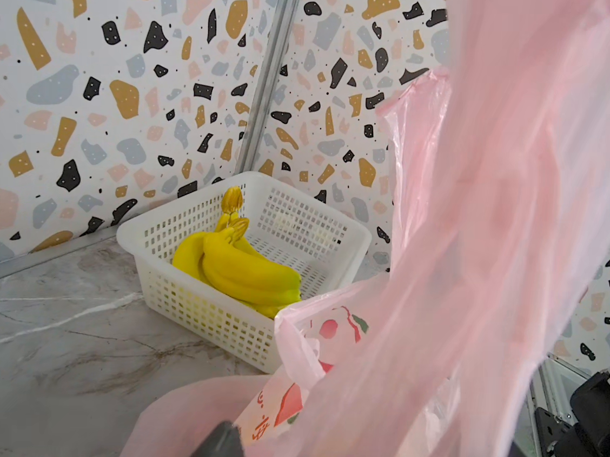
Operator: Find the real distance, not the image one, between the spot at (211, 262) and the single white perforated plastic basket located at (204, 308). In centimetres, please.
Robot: 7
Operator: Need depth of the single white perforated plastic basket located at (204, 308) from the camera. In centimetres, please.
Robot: 44
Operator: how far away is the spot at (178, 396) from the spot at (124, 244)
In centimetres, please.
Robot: 16
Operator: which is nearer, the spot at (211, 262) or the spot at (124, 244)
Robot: spot at (124, 244)
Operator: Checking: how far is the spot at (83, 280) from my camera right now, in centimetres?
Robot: 51
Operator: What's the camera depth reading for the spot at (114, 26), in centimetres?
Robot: 51
